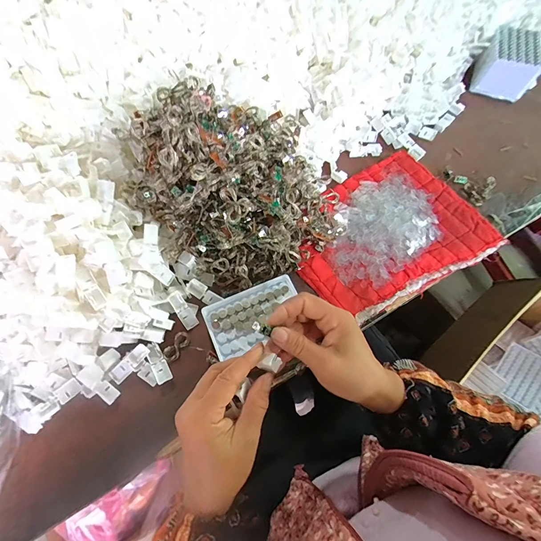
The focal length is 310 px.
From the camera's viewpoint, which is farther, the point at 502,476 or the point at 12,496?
the point at 12,496

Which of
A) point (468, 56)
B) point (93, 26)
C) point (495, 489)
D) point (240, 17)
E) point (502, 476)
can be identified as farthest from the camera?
point (468, 56)

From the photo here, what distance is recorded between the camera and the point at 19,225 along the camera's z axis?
1.187 feet

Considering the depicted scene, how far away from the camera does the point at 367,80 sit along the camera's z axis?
546mm

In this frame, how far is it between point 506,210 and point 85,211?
64.0 centimetres

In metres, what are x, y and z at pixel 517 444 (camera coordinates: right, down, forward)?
(0.243, 0.171, 0.308)

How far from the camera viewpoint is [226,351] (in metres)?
0.408

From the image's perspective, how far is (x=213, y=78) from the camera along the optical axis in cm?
47.9

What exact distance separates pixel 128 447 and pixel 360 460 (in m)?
0.300

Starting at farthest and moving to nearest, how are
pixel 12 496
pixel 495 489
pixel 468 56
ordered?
1. pixel 468 56
2. pixel 12 496
3. pixel 495 489

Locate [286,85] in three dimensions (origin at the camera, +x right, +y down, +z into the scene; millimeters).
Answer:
(28, -313, 531)

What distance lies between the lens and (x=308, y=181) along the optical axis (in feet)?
1.734

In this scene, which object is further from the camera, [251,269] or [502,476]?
[251,269]

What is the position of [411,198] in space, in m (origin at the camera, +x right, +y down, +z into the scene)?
(0.237, -0.122, 0.527)

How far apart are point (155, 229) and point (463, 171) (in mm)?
543

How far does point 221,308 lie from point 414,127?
49.4 cm

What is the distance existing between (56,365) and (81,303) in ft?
0.292

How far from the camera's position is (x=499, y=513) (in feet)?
0.616

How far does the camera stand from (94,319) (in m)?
0.386

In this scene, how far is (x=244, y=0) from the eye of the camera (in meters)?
0.493

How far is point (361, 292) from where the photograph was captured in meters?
0.459

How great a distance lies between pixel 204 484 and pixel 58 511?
9.09 inches
